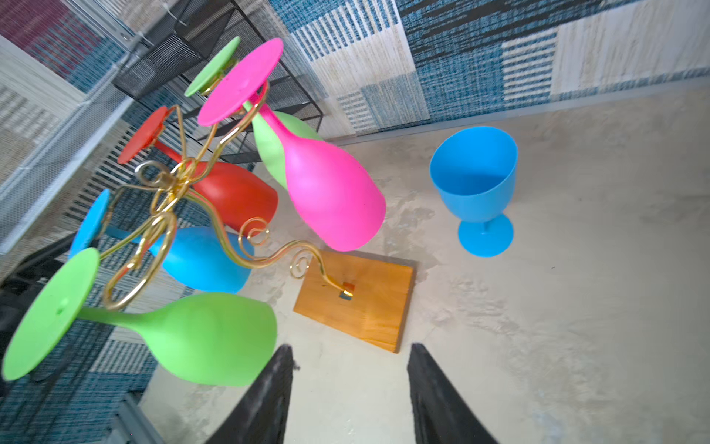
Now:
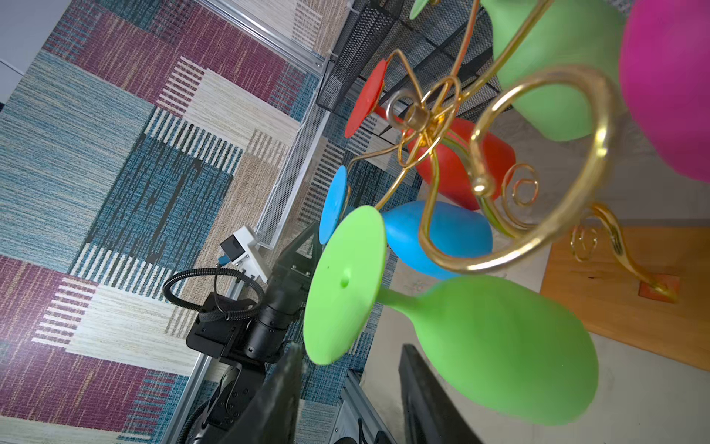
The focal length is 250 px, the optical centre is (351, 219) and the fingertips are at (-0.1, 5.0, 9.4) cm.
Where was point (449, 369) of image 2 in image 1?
[169, 364]
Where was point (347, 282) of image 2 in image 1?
[62, 310]
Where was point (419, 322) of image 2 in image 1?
[143, 331]
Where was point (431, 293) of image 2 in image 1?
[160, 309]
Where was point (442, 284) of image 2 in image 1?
[176, 301]
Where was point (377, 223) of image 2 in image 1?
[96, 267]
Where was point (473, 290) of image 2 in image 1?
[192, 305]
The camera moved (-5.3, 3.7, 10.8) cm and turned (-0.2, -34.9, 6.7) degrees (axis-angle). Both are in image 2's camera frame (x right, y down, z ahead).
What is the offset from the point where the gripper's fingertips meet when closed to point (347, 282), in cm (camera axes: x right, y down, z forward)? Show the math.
Match in image 1: (62, 310)
Lens distortion: small
Without the rotation = (62, 310) rotated by (0.2, 34.9, -6.7) degrees = (295, 295)
Shift in x = 295 − 347 = -52 px
Pixels from centre = 295 − 351 = -56 px
Depth = (focal length × move right − pixels from centre × move ahead) / shift = (250 × (-5.3) − (-56) × 10.8) / (-52) = (-1325 − (-604.8)) / (-52) = -720.2 / (-52) = 13.9 cm
Right of the camera ≈ -0.2 cm
Down from the camera ≈ 3.3 cm
From the fingertips = (right, down, depth) − fingertips = (-0.2, 3.3, 13.9) − (-0.1, 5.0, 9.4) = (-0.1, -1.7, 4.5) cm
Would closing now pinch that exact spot? no
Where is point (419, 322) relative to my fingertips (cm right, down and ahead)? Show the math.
Match in image 1: (143, 331)
Lens distortion: small
Without the rotation = (143, 331) rotated by (0.2, 34.9, -6.7) degrees = (340, 316)
Shift in x = 340 − 419 = -79 px
Pixels from centre = 340 − 351 = -11 px
Depth = (focal length × move right − pixels from centre × move ahead) / shift = (250 × (-5.3) − (-11) × 10.8) / (-79) = (-1325 − (-118.8)) / (-79) = -1206.2 / (-79) = 15.3 cm
Right of the camera ≈ 4.1 cm
Down from the camera ≈ 5.9 cm
From the fingertips = (right, down, depth) − fingertips = (4.1, 5.9, 15.3) − (-0.1, 5.0, 9.4) = (4.2, 0.9, 5.9) cm
Would closing now pinch that exact spot? no
